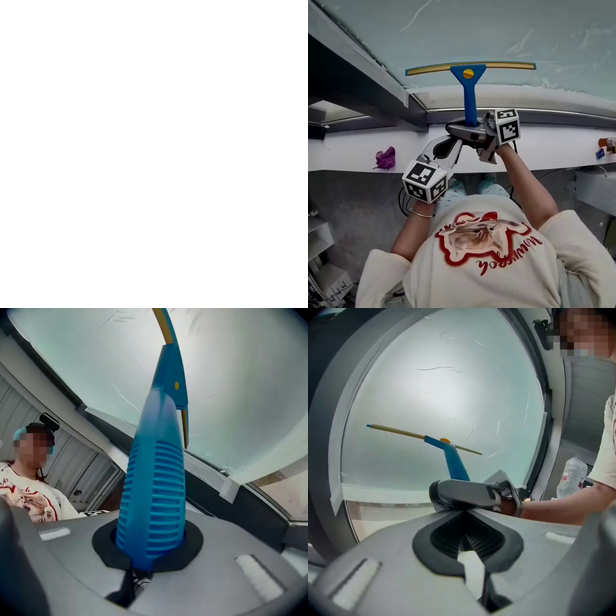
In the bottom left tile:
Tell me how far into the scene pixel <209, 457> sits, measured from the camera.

~0.236m

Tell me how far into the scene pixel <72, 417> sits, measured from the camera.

~1.010m

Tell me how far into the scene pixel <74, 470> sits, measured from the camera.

~1.678m

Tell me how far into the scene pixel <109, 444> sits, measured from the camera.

~1.803m

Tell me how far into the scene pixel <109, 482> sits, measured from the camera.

~2.290m

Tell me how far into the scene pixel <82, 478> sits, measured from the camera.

~1.956m

